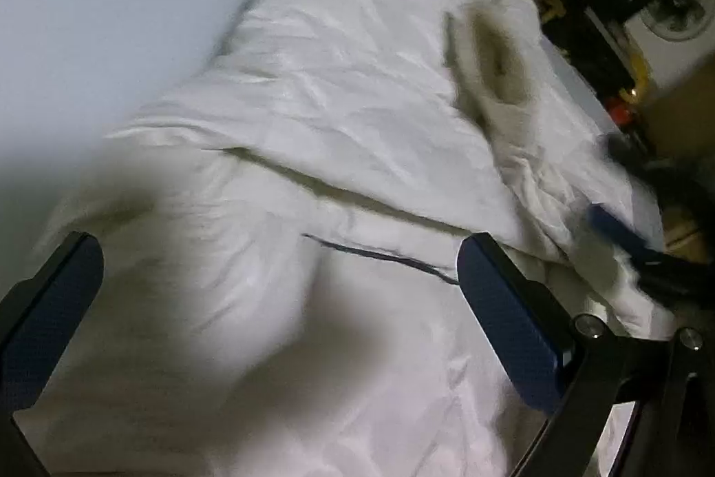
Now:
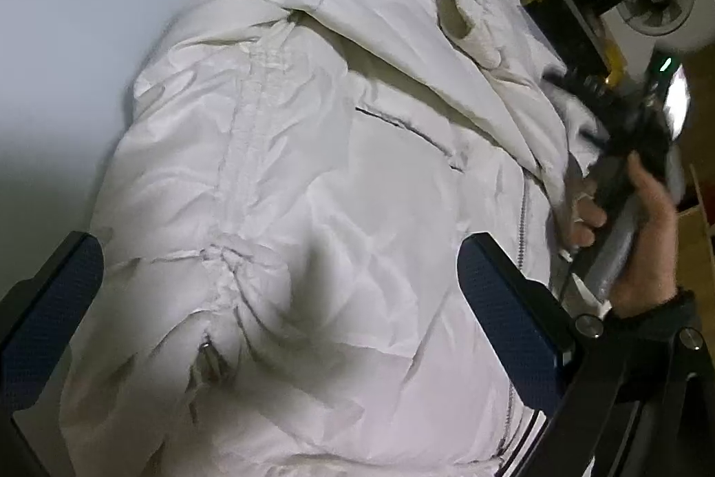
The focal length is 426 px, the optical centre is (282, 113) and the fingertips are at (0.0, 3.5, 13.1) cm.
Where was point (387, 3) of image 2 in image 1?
[360, 112]
